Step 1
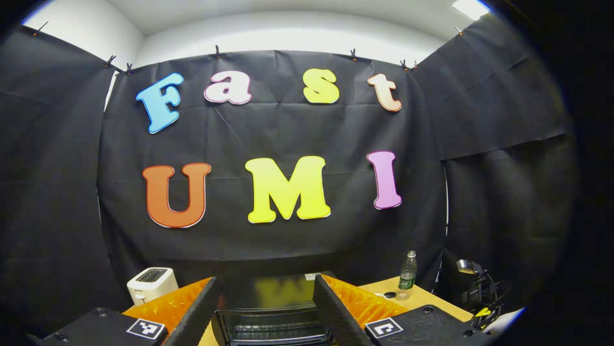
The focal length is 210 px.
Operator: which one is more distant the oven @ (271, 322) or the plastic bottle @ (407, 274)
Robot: plastic bottle
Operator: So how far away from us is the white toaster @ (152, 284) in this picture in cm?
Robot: 39.6
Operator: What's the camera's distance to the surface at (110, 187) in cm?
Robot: 59.6
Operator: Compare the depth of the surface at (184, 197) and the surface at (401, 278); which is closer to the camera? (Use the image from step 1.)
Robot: surface at (401, 278)
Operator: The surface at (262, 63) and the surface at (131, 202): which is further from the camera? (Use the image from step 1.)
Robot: surface at (262, 63)
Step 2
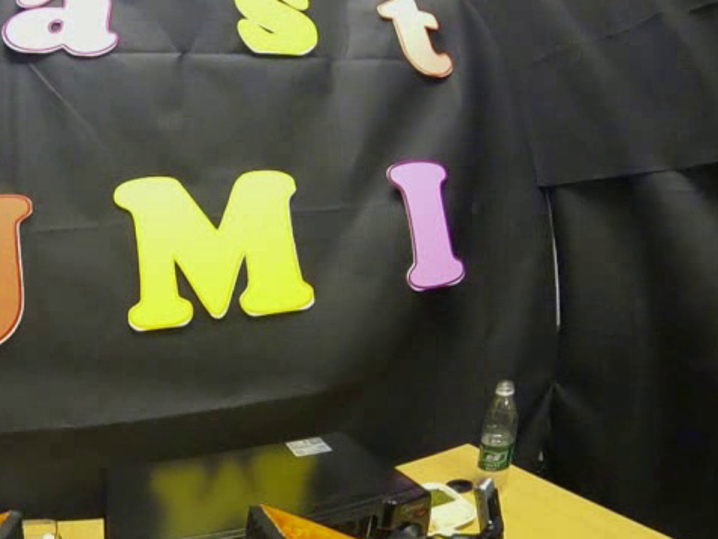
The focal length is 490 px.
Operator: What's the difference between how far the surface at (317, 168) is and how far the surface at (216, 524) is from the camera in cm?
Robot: 53.9
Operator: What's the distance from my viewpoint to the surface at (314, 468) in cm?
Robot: 49.1
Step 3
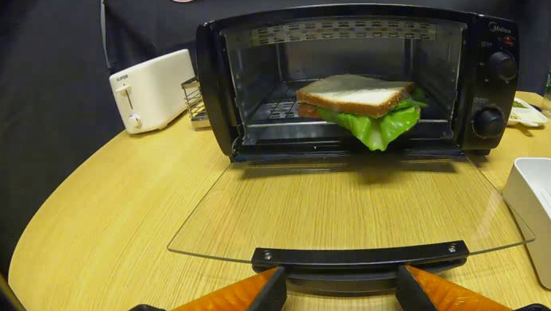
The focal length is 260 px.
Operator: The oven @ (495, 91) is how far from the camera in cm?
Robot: 17.4
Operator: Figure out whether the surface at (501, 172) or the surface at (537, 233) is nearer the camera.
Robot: surface at (537, 233)
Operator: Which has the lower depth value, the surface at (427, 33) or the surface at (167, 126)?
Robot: surface at (427, 33)
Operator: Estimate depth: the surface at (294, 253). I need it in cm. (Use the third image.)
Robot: 14.9
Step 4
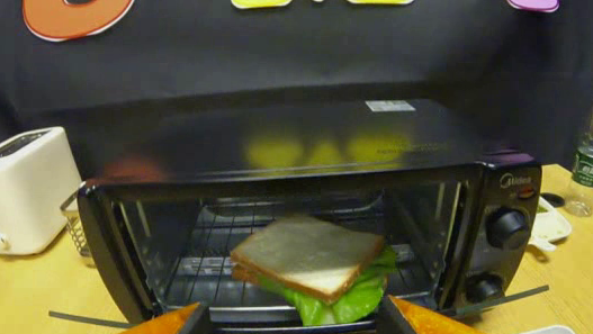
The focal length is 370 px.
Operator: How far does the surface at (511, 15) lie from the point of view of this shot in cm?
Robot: 56.6
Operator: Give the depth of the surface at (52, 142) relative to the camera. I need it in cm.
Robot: 45.7
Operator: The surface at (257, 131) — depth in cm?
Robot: 30.2
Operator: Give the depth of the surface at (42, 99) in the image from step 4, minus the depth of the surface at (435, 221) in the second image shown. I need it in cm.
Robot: -45.7
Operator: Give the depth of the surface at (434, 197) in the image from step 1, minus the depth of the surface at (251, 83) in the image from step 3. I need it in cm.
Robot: 65.5
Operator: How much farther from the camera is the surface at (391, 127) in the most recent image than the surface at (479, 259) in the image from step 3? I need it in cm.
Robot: 16.1
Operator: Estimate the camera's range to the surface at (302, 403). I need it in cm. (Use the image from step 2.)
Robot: 82.8
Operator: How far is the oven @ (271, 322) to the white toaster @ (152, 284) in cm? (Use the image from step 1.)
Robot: 37.2
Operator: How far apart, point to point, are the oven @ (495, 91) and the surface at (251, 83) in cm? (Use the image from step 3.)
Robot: 28.0
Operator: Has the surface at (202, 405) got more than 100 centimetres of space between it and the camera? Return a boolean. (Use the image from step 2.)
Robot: false
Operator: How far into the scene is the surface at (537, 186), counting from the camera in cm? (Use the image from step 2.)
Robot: 125.2
